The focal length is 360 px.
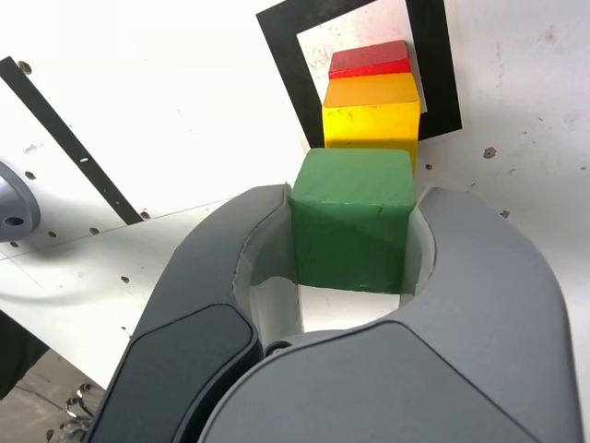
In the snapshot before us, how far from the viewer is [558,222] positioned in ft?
0.85

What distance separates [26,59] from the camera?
24.4cm

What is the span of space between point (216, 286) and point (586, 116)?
0.25m

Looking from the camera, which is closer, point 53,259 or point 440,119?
point 440,119

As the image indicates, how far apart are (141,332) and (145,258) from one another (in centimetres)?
30.7

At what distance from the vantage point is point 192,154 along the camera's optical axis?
271 mm

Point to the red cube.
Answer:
(370, 60)

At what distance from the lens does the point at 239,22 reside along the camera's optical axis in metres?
0.21

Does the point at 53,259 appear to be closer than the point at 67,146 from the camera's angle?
No

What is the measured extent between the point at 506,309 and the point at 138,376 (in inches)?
2.62

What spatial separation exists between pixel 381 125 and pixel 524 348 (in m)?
0.11

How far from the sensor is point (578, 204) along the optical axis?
248 millimetres

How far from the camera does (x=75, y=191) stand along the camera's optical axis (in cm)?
31.3

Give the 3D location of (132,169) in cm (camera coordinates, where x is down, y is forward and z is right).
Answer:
(-4.2, 28.8, -12.9)

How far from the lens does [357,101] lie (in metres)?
0.15

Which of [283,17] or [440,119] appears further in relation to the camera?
[440,119]

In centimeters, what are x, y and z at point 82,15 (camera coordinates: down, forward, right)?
(-12.8, 22.0, -12.9)

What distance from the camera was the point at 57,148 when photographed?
0.940 feet
